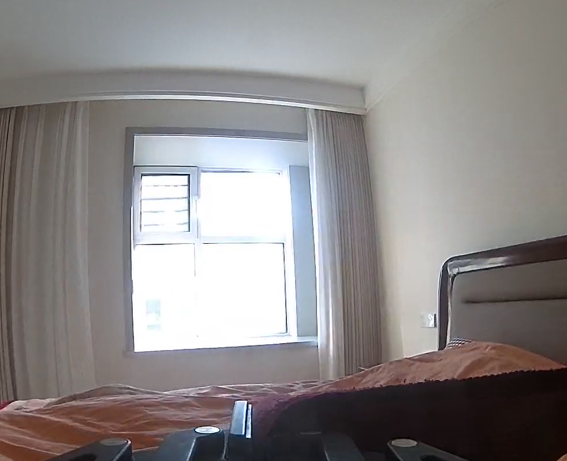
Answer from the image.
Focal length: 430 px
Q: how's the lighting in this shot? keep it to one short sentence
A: strong daylight blows out the window while the foreground is fairly dark.
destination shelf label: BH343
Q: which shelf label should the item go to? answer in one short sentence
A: it should go to the shelf labelled BH343.
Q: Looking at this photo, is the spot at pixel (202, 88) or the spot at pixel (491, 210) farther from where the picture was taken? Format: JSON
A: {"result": "spot at pixel (202, 88)"}
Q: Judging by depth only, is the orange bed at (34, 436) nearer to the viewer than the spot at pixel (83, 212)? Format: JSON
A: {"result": true}
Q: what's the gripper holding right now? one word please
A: nothing
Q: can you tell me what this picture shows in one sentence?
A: it's a bedroom seen from low down, with a bed in orange covers, a padded headboard on the right and a window with curtains on the far wall.
